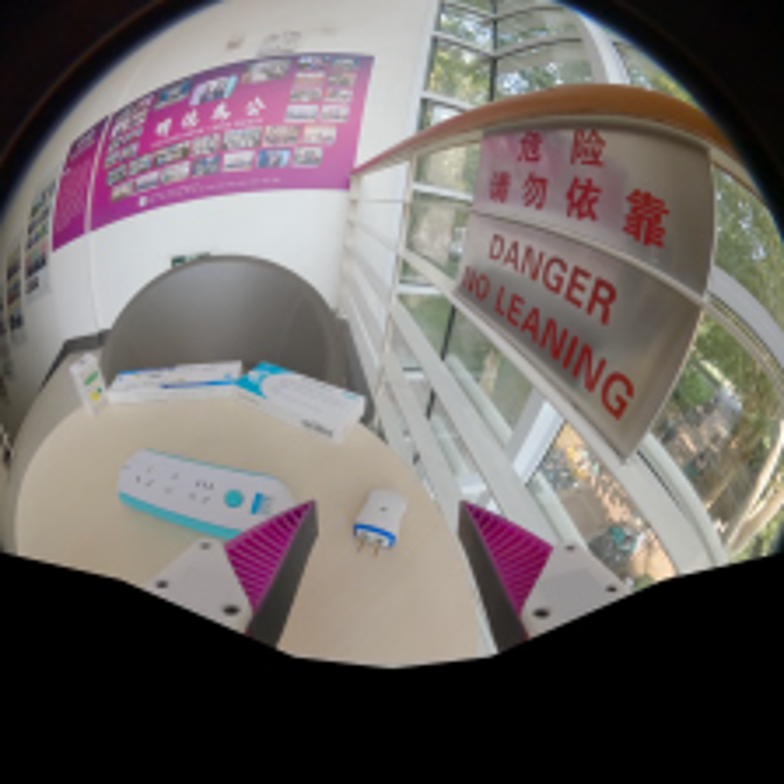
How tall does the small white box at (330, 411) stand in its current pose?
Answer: 25 millimetres
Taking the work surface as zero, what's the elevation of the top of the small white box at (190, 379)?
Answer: 18 millimetres
